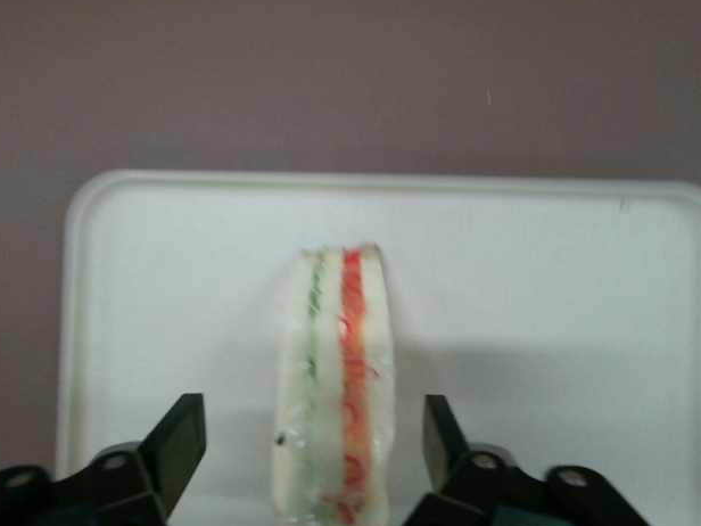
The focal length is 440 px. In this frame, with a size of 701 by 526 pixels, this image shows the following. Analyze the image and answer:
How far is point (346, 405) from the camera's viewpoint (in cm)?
20.5

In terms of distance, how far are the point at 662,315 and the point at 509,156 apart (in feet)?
0.42

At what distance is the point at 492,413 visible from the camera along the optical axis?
0.26 m

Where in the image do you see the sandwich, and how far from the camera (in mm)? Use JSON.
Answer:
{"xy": [337, 385], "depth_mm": 208}

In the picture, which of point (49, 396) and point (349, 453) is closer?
point (349, 453)

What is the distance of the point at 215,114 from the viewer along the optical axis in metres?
0.27

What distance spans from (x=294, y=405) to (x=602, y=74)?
260mm

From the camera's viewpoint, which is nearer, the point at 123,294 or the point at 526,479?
the point at 526,479

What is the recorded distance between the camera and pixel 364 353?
0.698 ft

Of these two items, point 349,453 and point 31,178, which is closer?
point 349,453

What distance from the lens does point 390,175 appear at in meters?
0.26

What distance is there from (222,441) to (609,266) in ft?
0.81

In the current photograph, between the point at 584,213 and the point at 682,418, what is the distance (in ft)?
0.43

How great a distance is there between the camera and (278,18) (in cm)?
27.0

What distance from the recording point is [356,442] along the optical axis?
20.1 cm

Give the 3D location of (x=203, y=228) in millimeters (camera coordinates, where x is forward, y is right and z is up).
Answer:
(262, -88, 21)

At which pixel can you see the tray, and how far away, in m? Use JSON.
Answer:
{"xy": [529, 304], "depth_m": 0.257}

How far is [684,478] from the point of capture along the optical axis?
252mm

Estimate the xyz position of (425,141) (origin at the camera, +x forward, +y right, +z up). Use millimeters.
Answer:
(264, 45, 72)
